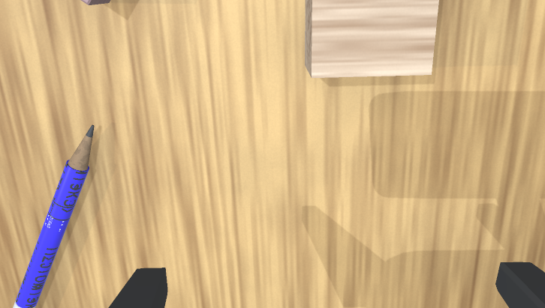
<question>Camera-to-block @ x=370, y=24 range?
A. 17.7 cm B. 35.8 cm</question>
<answer>A</answer>
<question>In the actual world, the marker @ x=52, y=231 is how far from pixel x=20, y=275?
A. 2.1 cm B. 3.1 cm C. 4.6 cm D. 6.9 cm</question>
<answer>C</answer>
<question>What is the direct line distance between pixel x=172, y=144 and pixel x=365, y=159?
A. 34.8 cm B. 9.7 cm C. 18.4 cm</question>
<answer>B</answer>
<question>what depth is the marker @ x=52, y=231 at
A. 22.9 cm B. 45.4 cm</question>
<answer>A</answer>
